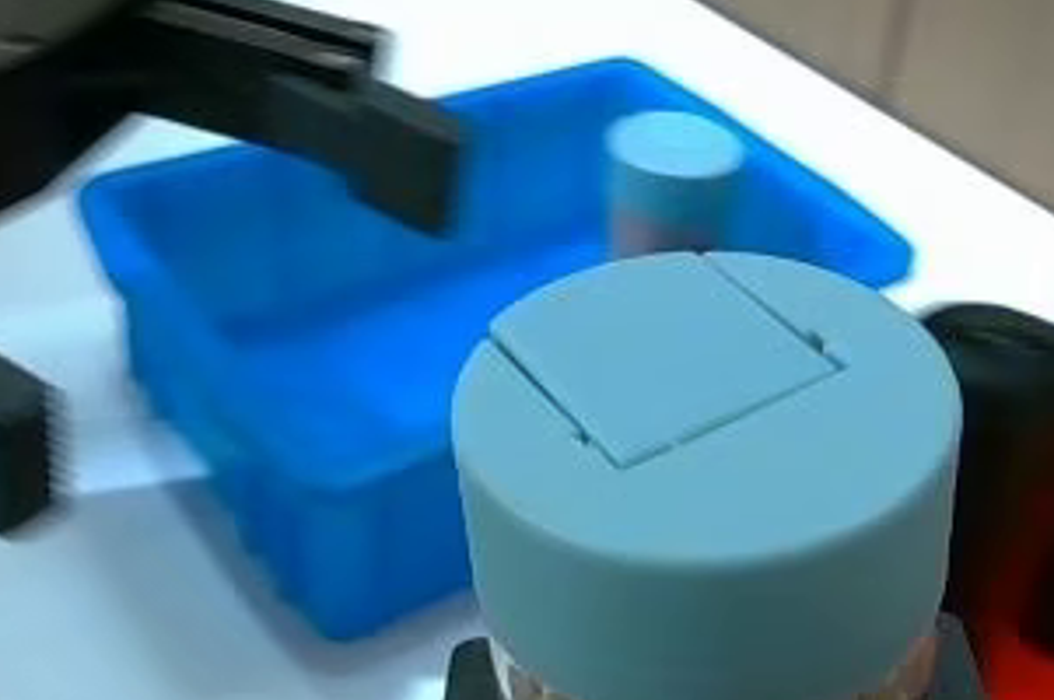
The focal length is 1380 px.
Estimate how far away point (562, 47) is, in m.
0.756
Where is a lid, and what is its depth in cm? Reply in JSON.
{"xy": [702, 439], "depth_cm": 11.9}
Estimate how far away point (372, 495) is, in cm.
36.7
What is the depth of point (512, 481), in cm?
11.5
